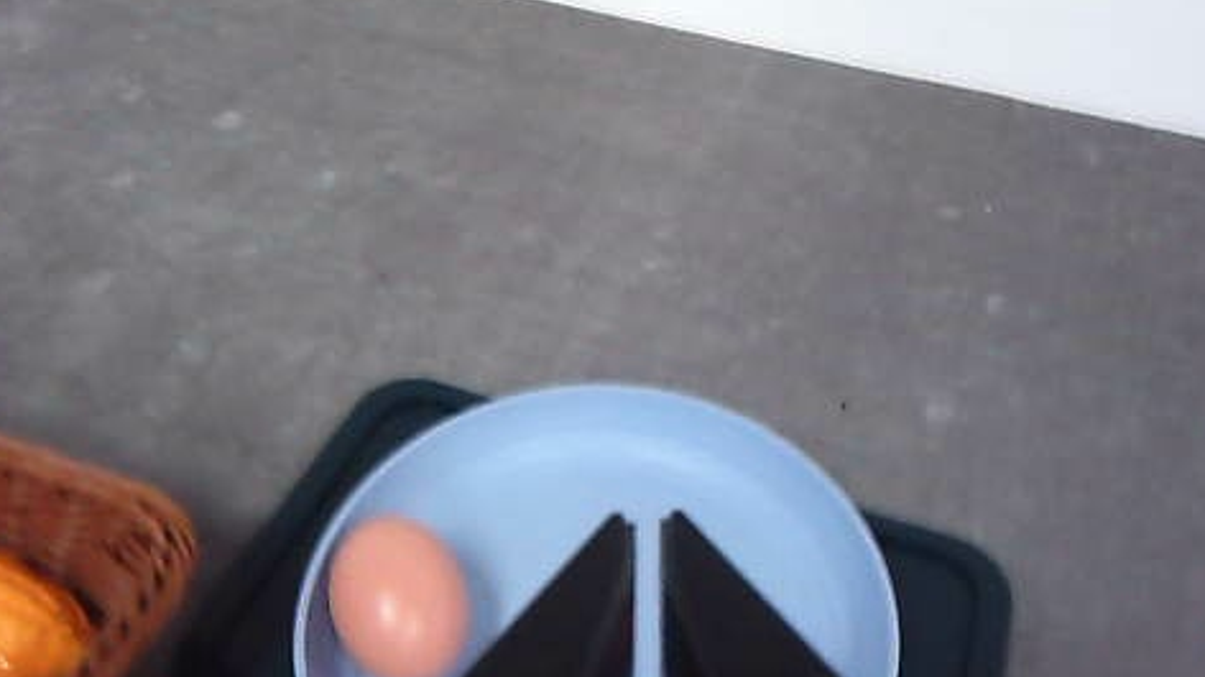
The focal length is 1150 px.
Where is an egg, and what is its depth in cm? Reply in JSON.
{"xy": [402, 611], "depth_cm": 36.6}
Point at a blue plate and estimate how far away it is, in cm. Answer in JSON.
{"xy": [514, 479], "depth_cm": 44.1}
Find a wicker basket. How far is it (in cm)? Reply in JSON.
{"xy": [105, 535], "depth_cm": 37.0}
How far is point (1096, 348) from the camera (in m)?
0.54
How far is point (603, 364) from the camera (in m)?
0.51
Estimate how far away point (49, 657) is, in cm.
34.8
